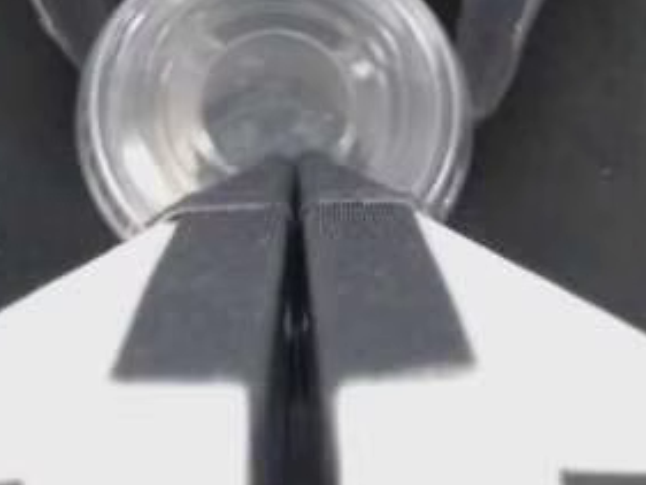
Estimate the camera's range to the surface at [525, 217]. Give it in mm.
about 200 millimeters
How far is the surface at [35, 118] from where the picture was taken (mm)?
about 205 millimeters
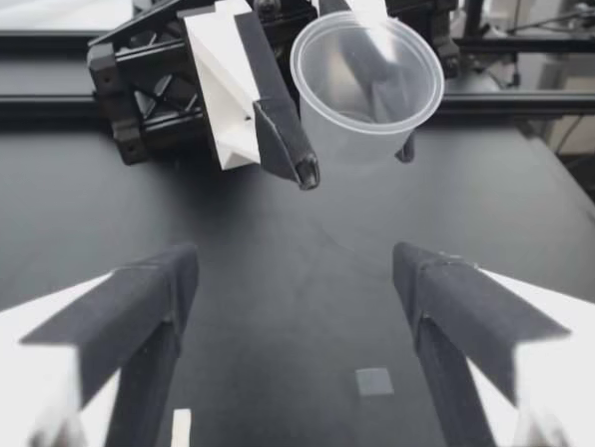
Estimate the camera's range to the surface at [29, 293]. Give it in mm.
about 397 millimeters
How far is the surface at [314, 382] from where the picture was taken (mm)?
about 347 millimeters
